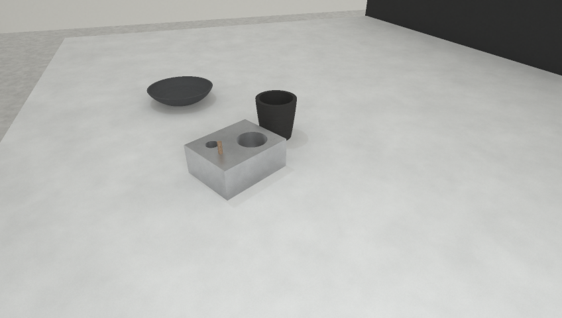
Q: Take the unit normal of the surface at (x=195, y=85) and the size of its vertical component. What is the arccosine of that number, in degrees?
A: 43
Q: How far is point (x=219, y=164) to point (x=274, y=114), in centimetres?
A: 12
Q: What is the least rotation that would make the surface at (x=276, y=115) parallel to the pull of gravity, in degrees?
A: 5
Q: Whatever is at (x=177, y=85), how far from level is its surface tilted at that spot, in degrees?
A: 44
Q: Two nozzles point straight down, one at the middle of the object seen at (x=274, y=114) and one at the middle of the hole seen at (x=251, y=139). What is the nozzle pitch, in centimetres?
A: 9
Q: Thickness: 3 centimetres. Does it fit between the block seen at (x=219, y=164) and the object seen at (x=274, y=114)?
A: Nope
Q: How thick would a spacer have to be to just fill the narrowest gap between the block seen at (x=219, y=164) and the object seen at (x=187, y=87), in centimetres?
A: 14
